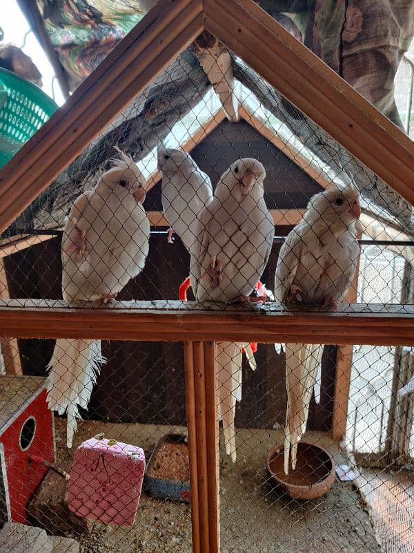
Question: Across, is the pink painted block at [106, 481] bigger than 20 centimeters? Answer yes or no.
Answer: no

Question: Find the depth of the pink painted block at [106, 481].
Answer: 70.8 centimeters

